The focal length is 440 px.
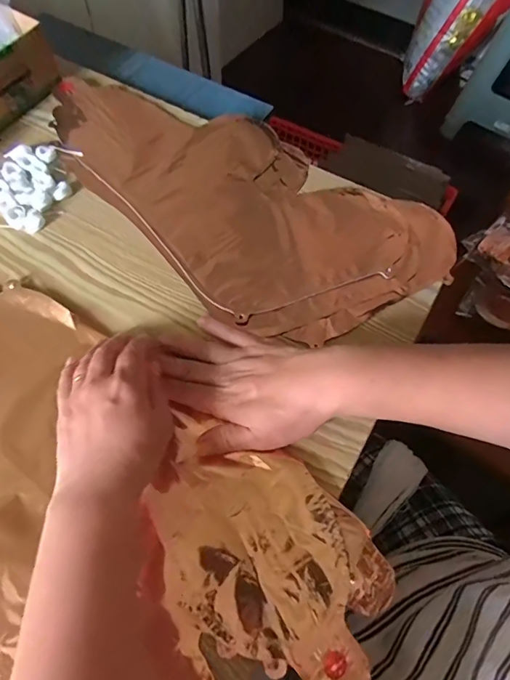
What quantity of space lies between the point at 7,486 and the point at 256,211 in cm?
34.6

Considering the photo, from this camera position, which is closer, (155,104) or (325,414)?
(325,414)

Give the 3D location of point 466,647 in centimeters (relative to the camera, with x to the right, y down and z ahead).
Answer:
(13.6, 19.7, 28.5)

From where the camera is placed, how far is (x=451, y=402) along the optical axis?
315mm

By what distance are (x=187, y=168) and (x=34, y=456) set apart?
0.342 m

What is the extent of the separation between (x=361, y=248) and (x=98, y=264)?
0.267m

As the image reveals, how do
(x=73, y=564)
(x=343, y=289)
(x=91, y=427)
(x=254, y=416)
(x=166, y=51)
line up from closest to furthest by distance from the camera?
(x=73, y=564), (x=91, y=427), (x=254, y=416), (x=343, y=289), (x=166, y=51)

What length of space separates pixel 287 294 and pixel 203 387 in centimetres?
12.7

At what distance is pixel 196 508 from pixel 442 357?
0.214 m

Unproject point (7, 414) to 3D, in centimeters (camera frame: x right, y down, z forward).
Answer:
(-20.2, 6.1, 36.4)

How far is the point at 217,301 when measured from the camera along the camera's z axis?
16.60 inches

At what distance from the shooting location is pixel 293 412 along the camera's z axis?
0.327 m

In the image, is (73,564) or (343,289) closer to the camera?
(73,564)

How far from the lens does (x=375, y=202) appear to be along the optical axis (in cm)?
48.7

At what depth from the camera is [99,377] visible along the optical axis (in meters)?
0.319

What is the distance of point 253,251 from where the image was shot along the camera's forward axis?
454 millimetres

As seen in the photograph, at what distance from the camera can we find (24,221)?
45.6cm

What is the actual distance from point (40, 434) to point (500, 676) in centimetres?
34.3

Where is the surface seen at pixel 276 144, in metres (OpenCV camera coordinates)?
(0.025, -0.232, 0.526)

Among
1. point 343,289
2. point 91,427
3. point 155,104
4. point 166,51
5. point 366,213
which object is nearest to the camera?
point 91,427

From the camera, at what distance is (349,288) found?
1.422ft

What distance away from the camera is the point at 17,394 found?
1.221 feet
